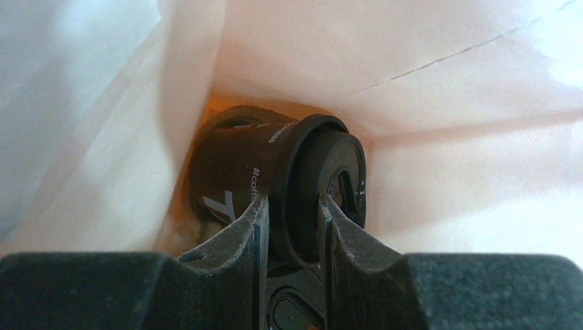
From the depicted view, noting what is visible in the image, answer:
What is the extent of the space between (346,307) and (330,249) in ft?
0.097

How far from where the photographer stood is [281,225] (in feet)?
0.491

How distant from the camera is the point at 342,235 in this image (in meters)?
0.092

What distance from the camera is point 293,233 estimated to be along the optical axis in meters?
0.157

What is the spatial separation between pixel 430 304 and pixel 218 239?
0.227ft

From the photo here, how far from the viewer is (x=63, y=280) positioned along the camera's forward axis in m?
0.032

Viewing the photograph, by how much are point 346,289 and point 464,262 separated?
0.114 ft

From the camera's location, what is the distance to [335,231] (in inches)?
3.75

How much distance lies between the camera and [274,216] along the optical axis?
0.150 m

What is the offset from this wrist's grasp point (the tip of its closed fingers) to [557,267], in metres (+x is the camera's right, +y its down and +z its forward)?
(0.031, -0.004, -0.117)

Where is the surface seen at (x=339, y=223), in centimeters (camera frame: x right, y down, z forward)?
(1.5, 1.8, 10.1)

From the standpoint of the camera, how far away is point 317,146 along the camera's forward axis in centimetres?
15.7

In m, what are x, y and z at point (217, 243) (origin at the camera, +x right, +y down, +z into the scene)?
(-0.023, 0.021, 0.085)

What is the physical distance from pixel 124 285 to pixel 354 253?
0.186 ft

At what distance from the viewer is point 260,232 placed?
0.105 meters

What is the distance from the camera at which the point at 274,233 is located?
6.01 inches

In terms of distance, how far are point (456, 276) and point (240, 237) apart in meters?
0.068

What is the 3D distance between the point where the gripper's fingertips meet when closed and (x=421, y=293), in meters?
0.117

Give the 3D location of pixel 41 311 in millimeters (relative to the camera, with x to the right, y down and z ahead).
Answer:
(-26, 14, 30)

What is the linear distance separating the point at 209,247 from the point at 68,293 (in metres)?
0.051
